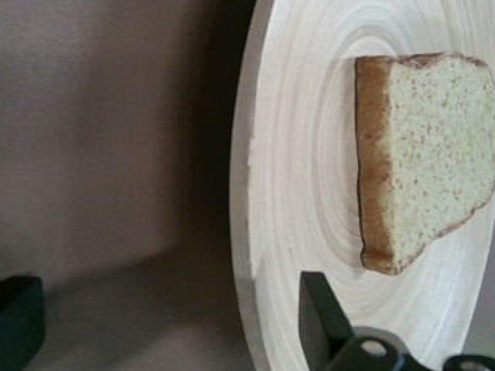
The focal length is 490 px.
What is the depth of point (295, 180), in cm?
21.2
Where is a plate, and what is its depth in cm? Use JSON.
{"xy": [297, 190], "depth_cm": 21.3}
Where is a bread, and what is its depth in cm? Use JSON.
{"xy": [430, 159], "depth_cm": 28.6}
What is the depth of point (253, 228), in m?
0.153
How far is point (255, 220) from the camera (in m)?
0.157
